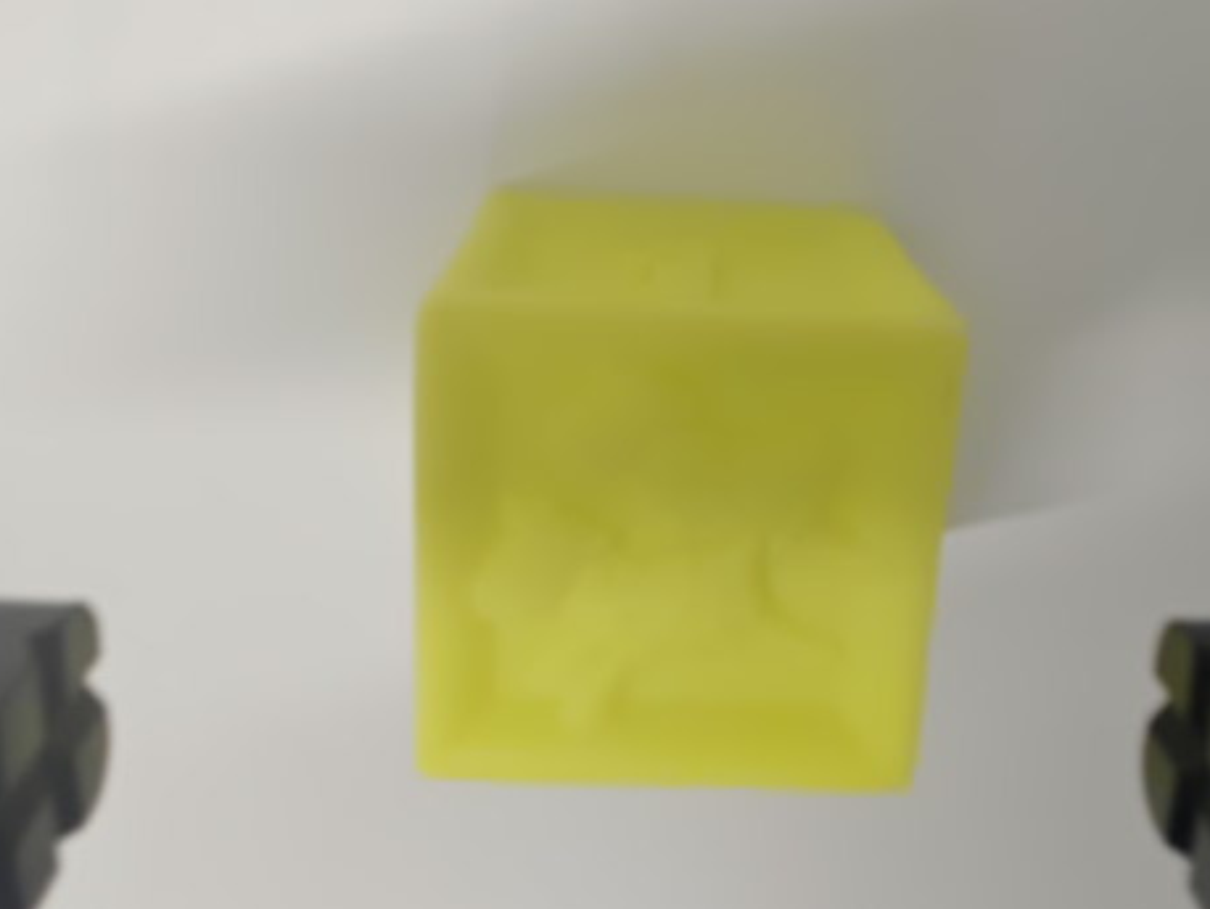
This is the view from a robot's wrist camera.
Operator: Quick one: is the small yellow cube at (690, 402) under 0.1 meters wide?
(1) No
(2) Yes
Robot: 2
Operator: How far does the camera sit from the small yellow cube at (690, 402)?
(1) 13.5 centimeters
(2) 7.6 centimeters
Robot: 1
